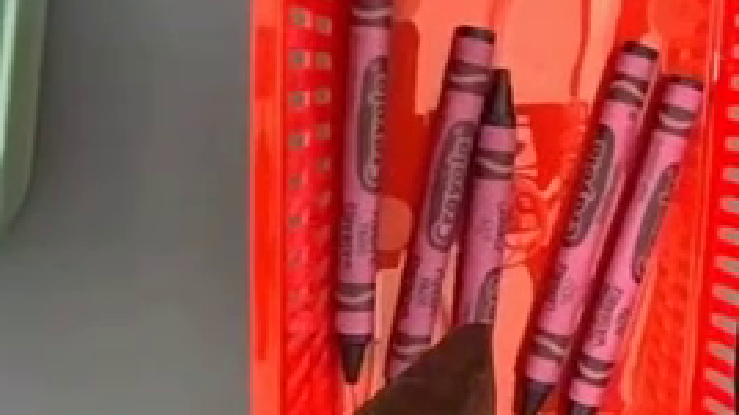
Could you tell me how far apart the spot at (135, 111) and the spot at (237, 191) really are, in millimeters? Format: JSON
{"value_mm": 26}

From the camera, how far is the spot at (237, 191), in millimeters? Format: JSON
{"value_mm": 201}

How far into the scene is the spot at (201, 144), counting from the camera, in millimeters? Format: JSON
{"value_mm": 199}

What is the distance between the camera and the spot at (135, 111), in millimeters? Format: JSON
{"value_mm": 198}

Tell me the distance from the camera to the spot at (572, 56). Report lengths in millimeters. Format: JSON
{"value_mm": 198}

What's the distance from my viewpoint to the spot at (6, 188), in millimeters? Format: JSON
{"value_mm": 175}

